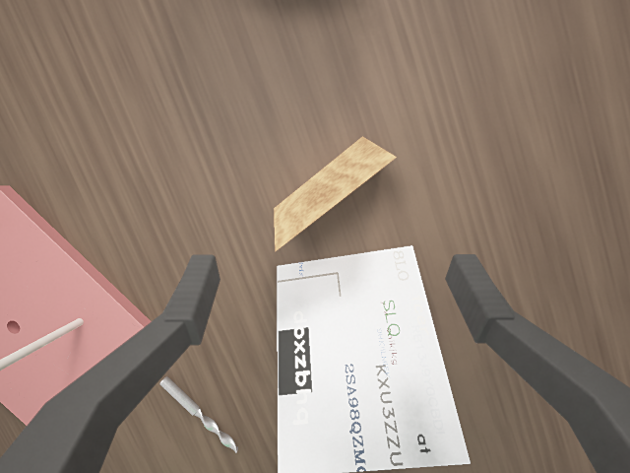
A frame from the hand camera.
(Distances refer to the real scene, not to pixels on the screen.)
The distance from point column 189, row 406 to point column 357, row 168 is 223 mm.
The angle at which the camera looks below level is 79 deg.
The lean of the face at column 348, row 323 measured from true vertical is 48 deg.
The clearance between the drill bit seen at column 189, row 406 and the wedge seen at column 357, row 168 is 154 mm.
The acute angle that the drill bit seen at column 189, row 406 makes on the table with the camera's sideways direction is 46 deg.
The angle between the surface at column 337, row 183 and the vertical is 20 deg.
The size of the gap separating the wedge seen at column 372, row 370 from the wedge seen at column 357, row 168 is 22 mm.
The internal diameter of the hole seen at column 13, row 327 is 11 mm.
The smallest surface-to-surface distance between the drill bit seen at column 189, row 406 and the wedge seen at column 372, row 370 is 76 mm.
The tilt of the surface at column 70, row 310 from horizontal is 0 deg.
